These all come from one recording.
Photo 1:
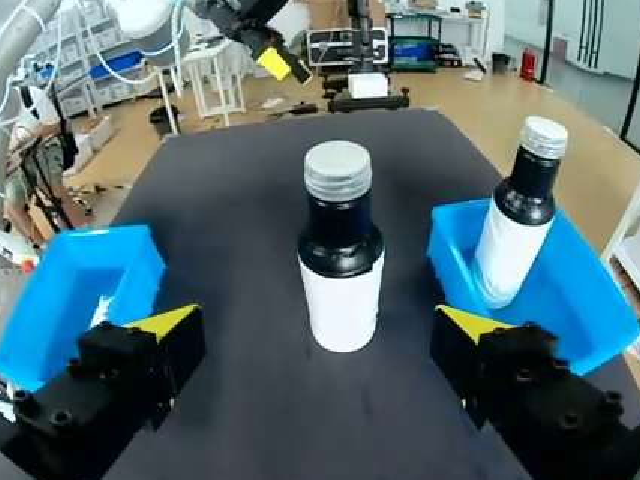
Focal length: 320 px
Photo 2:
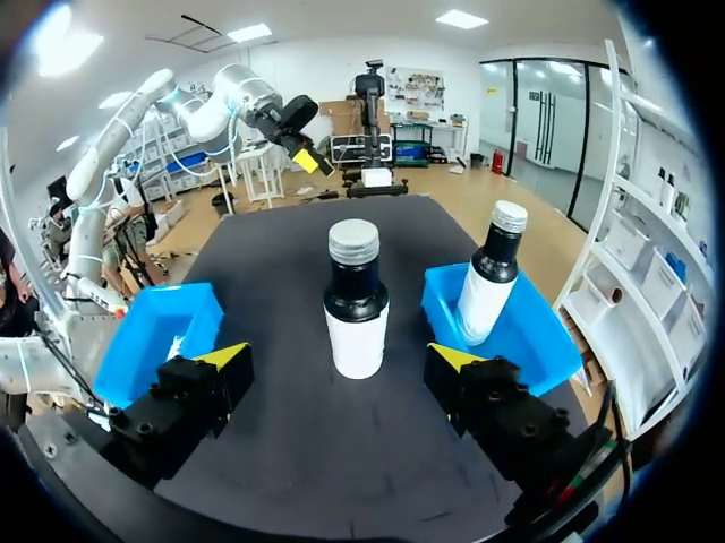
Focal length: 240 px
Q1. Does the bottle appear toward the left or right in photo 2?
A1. right

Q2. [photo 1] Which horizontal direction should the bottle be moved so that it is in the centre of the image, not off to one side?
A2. left

